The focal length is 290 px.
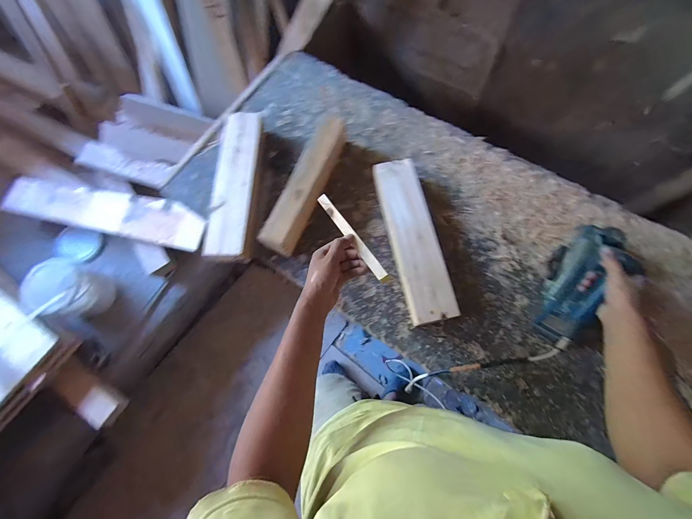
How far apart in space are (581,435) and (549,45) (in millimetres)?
995

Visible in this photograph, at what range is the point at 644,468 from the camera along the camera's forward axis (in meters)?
0.366

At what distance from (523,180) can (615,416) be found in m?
0.548

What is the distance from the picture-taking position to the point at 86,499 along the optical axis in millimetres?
1248

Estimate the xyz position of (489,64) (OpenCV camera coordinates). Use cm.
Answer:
(47.3, -64.3, 96.4)

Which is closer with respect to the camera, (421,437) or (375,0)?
(421,437)

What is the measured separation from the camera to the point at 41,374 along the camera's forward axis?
1024 millimetres

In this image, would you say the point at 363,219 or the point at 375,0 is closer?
the point at 363,219

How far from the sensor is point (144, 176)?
1.232 metres

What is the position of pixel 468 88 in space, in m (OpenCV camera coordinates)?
(0.458, -0.638, 1.095)

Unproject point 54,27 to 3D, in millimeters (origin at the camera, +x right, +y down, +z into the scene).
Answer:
(-1243, -989, 1250)

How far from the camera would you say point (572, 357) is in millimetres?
630

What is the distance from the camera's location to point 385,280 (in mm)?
689

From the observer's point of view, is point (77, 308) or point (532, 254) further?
point (77, 308)

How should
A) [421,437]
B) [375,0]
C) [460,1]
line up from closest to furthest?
[421,437] < [460,1] < [375,0]

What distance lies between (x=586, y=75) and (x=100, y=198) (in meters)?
1.825

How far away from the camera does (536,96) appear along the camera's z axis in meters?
0.968

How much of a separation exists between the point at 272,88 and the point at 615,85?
95.2 centimetres

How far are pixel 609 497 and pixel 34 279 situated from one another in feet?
5.111

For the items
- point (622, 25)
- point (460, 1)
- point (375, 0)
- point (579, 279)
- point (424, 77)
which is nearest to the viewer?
point (579, 279)

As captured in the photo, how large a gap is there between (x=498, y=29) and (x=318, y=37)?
0.686 m

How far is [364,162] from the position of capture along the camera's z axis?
0.807m

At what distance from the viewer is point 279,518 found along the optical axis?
0.791 ft
